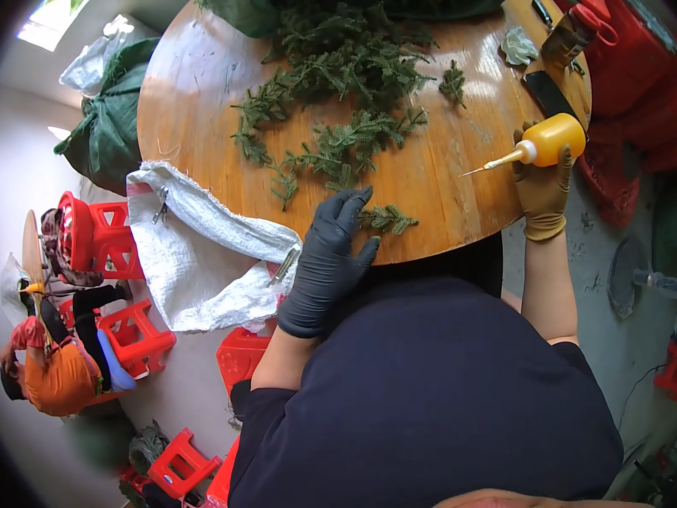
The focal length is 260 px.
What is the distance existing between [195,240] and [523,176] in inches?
25.29

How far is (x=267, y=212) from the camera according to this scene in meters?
0.396

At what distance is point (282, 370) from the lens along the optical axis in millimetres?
327

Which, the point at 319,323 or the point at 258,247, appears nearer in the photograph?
the point at 319,323

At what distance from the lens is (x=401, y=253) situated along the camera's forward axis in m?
0.362

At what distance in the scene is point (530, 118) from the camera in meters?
0.309

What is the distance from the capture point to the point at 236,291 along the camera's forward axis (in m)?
0.410

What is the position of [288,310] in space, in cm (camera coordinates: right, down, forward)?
(-6.1, 6.9, 31.1)

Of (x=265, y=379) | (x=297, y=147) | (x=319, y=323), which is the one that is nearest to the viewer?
(x=319, y=323)

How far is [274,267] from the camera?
422 millimetres

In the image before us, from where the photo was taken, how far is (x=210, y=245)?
567mm

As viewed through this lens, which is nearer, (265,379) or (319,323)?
(319,323)

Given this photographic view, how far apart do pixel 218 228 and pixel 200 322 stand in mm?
168

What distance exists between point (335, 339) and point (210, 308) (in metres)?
0.263

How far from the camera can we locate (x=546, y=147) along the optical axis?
224mm

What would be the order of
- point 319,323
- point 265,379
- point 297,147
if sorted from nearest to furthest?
point 319,323 < point 265,379 < point 297,147

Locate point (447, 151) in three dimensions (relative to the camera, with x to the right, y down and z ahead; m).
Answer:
(0.159, -0.152, 0.341)

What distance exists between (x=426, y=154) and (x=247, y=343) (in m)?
0.701

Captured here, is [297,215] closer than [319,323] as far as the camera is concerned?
No

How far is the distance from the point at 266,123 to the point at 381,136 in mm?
193

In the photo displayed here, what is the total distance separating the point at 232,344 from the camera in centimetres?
73.5

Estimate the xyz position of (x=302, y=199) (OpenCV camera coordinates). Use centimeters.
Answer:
(-5.4, -8.2, 38.4)

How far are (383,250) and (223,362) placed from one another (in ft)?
2.174
